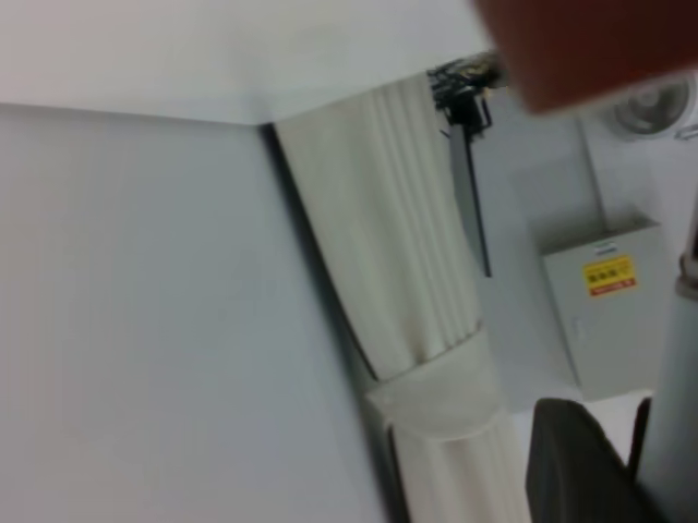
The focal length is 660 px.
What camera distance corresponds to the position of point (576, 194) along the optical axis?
2589mm

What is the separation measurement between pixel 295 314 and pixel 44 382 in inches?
14.23

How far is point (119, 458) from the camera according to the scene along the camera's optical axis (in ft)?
1.308

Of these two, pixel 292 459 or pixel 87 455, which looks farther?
pixel 292 459

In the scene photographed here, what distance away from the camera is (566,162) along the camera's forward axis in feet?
8.443

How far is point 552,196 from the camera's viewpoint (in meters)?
2.607

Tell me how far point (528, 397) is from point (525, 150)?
1015mm

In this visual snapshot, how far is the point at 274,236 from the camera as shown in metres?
0.703

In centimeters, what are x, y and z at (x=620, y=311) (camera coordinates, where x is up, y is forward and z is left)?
(-17.0, 258.9, -107.2)

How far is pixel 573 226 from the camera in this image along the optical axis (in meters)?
2.613

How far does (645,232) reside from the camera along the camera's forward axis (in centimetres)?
252.0

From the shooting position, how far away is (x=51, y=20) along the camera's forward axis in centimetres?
27.2

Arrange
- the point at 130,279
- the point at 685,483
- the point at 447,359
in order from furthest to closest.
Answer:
the point at 447,359 → the point at 130,279 → the point at 685,483

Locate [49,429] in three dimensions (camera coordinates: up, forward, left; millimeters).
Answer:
(-86, 354, 155)

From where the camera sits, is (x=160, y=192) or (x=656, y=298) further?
(x=656, y=298)

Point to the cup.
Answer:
(589, 49)

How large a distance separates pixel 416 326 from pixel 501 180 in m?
2.026

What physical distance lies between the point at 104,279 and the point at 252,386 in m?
0.192
